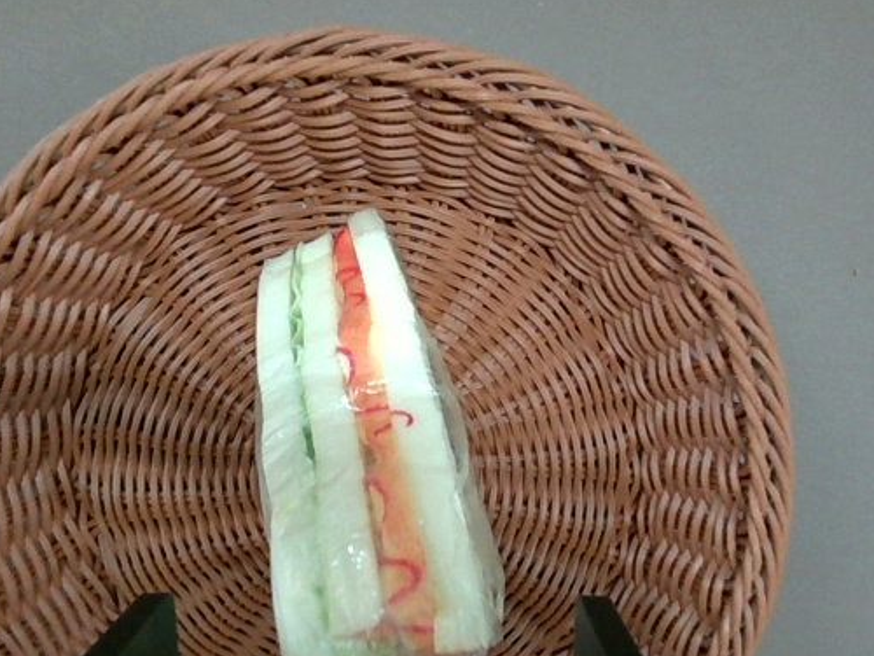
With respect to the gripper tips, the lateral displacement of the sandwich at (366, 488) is 0.3 cm to the left.
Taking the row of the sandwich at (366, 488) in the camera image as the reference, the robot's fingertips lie below it.
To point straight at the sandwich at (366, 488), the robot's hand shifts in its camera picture up.
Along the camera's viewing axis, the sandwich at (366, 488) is 16.1 cm out.
